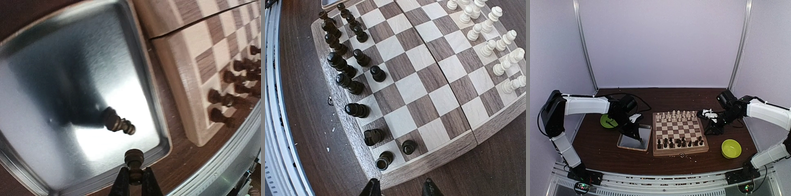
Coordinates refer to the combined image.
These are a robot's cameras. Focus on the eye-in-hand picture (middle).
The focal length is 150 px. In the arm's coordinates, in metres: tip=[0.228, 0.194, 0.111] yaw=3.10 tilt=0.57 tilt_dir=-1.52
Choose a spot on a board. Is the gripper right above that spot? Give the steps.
Board: at (431, 88)
Where the gripper would land: (404, 161)
Gap right in the image ≈ 0.034 m
Gap up in the image ≈ 0.086 m
Image right, in the arm's axes = (cos(yaw), sin(yaw)) = (cos(3.10), sin(3.10)) = (-0.999, 0.042)
Image up, in the arm's axes = (-sin(yaw), cos(yaw)) = (-0.042, -0.999)
Move = gap right · image right + gap up · image up = 0.034 · (-0.999, 0.042) + 0.086 · (-0.042, -0.999) = (-0.038, -0.084) m
Target = tip + move = (0.228, 0.194) + (-0.038, -0.084) = (0.190, 0.110) m
Distance to move = √((-0.038)² + (-0.084)²) = 0.092 m
Lined up (within 0.02 m)? 0.092 ≥ 0.02, so no
